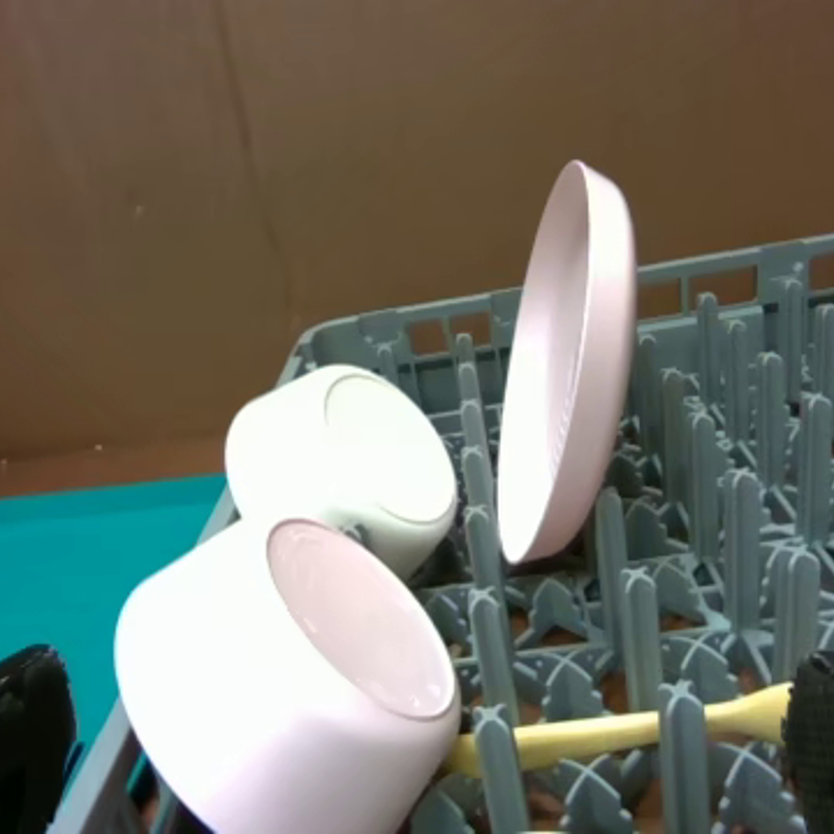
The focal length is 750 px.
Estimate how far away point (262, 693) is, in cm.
20.0
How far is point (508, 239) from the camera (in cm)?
57.3
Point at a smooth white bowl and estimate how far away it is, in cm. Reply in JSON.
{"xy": [337, 455], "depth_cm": 32.3}
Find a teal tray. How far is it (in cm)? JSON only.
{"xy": [8, 575], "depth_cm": 50.3}
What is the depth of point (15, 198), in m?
0.59
